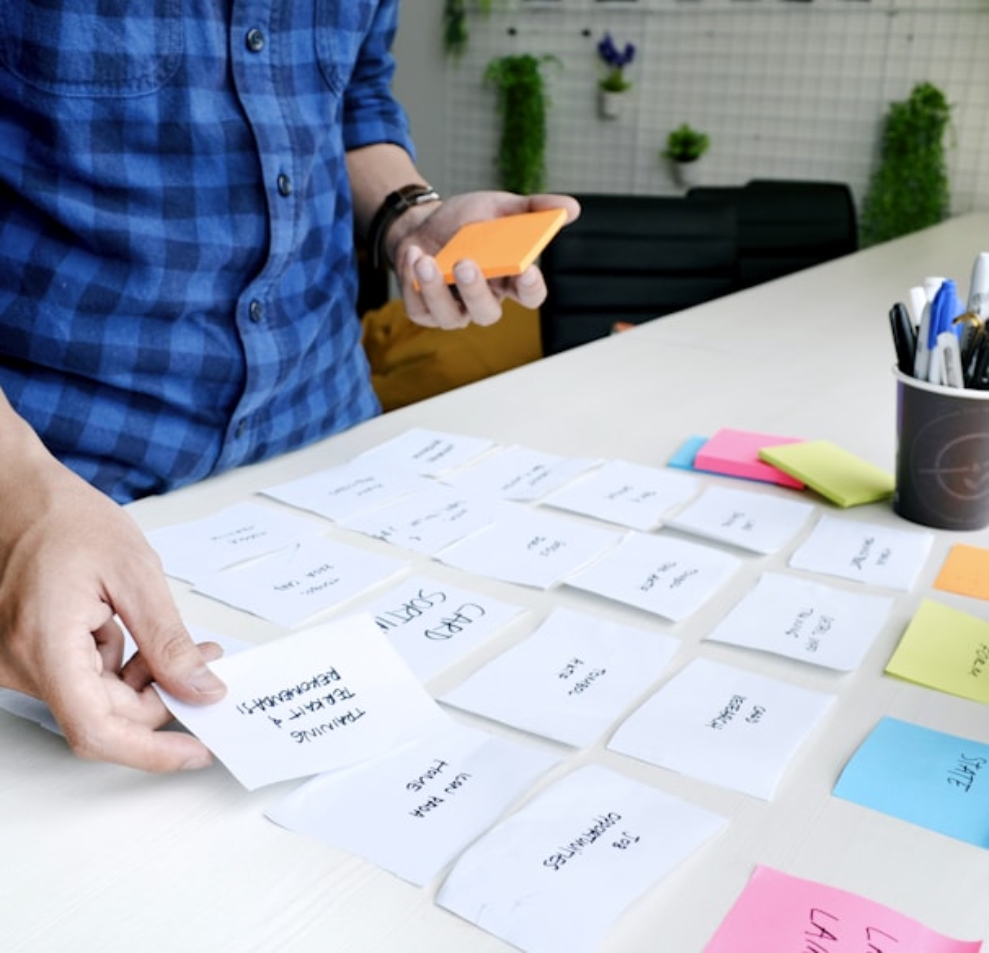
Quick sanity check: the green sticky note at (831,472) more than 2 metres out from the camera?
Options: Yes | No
No
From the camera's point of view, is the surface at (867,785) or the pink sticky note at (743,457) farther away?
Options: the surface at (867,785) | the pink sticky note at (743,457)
the pink sticky note at (743,457)
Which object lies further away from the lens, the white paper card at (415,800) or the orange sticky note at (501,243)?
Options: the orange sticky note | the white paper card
the orange sticky note
